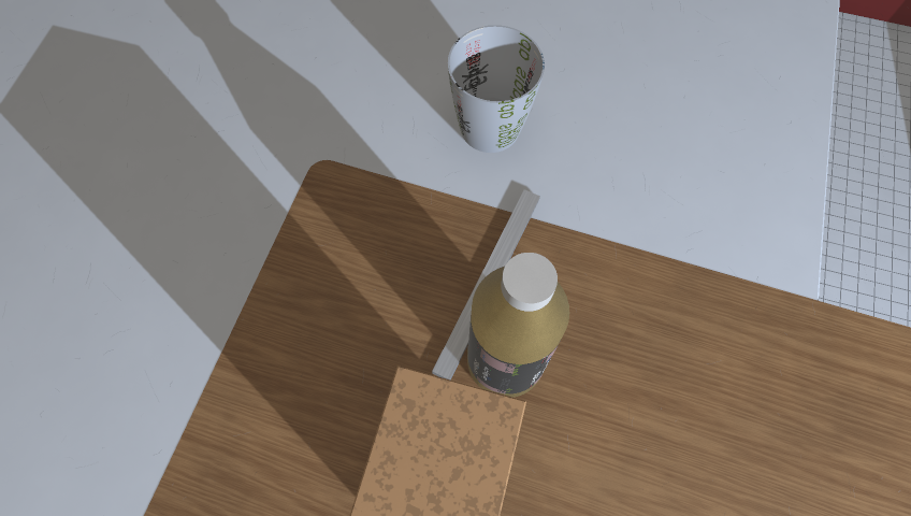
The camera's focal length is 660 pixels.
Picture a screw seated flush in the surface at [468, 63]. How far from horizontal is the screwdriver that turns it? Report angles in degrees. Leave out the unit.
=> 7
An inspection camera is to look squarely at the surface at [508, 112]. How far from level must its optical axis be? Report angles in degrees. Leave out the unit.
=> 5
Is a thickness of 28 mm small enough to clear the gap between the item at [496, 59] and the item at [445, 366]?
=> yes
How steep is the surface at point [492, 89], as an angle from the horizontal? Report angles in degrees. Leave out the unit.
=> 81
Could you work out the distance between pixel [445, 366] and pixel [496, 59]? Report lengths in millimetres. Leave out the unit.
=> 266
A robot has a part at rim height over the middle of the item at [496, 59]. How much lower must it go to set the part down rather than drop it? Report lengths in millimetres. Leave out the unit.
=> 81
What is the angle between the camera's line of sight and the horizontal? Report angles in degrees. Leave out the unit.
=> 67
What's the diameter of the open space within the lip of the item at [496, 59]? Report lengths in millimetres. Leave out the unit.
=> 74
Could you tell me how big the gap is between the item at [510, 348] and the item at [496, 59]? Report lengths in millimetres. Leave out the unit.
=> 149
